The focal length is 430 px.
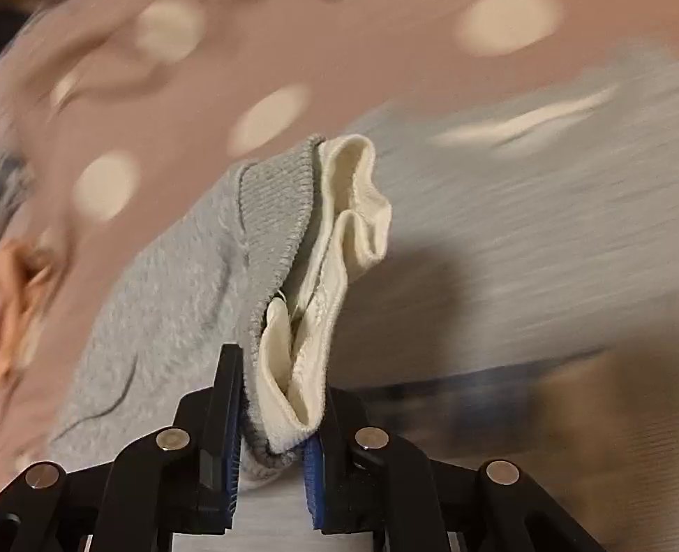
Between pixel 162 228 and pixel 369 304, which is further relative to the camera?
pixel 162 228

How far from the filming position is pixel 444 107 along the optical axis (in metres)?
0.23

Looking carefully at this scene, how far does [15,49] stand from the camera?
2.276ft

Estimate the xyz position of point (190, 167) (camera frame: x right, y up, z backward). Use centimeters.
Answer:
(-12.8, 9.5, -35.2)

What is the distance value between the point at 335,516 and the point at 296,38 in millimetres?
374

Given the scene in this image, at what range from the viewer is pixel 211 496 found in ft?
0.23

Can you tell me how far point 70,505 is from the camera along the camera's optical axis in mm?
59

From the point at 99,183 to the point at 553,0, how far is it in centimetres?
45.5

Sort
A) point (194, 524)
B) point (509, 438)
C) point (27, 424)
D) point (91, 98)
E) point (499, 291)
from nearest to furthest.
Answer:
point (194, 524)
point (509, 438)
point (499, 291)
point (27, 424)
point (91, 98)

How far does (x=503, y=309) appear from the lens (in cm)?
16.2

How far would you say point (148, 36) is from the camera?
1.237 feet

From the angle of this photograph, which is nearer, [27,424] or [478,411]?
[478,411]

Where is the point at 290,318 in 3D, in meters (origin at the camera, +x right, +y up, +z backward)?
(-0.011, -0.009, -0.096)

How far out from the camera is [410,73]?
26.8 centimetres

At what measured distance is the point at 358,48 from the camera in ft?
0.99

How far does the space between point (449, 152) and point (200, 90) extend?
0.29 metres

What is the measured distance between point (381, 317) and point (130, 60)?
0.41 metres
